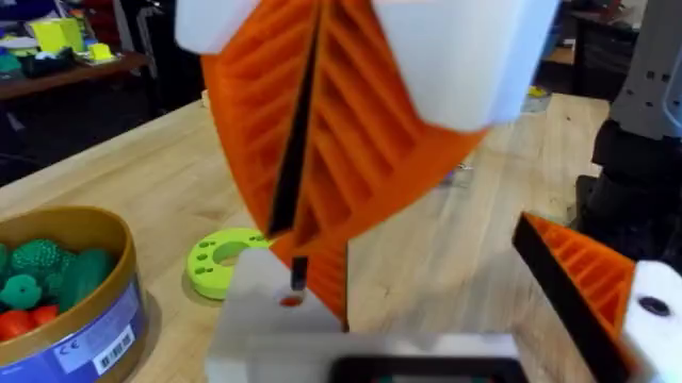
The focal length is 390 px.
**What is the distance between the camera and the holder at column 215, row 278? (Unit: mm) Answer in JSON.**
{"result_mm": 359}

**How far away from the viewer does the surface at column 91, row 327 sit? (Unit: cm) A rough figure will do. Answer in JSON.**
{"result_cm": 24}

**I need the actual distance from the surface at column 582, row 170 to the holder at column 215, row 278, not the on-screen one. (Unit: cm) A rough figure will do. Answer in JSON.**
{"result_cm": 53}

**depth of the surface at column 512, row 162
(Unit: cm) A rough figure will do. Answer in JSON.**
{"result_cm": 59}

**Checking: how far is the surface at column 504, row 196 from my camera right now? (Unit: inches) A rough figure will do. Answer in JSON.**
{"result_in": 20}

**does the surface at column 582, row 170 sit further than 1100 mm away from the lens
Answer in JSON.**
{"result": false}

